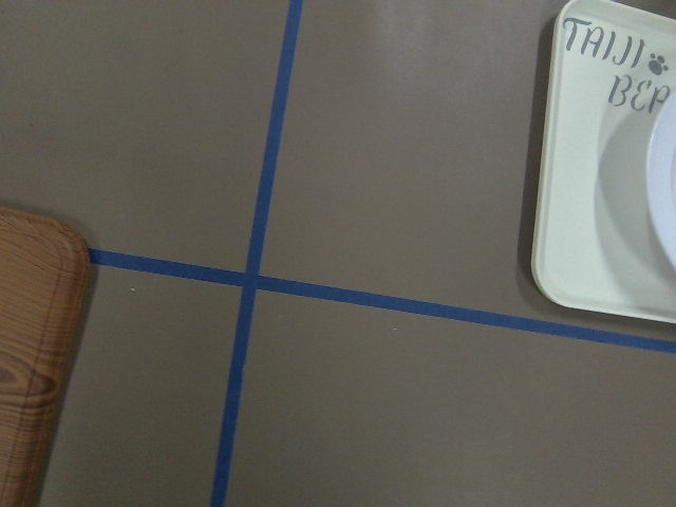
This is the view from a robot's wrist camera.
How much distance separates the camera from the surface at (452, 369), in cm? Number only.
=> 38.2
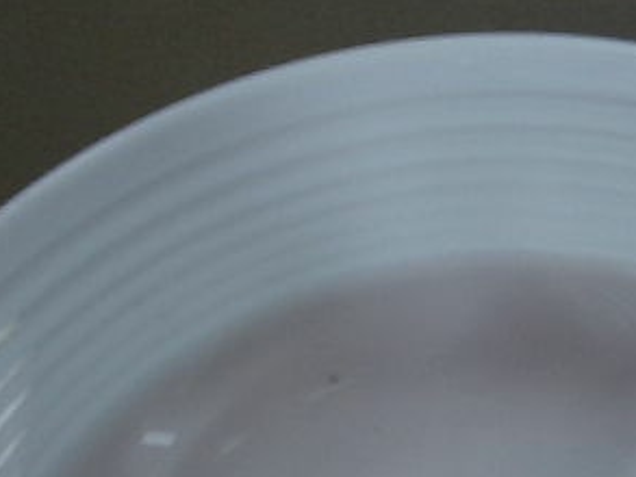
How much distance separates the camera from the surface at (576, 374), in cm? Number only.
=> 14.9
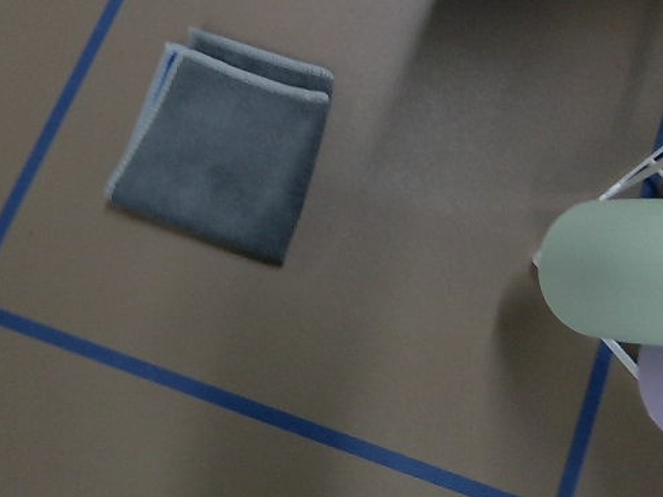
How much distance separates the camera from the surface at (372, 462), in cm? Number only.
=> 39.1
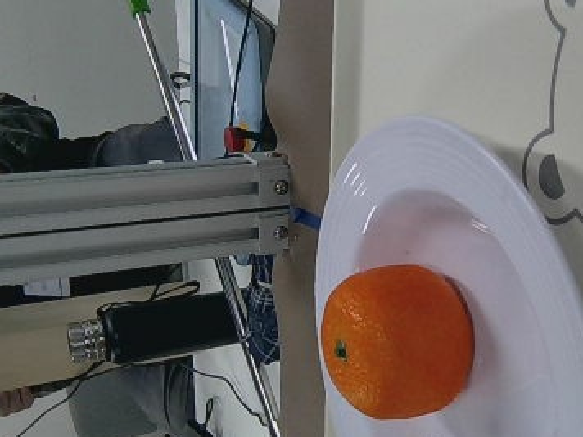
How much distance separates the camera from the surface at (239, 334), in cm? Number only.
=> 89.9
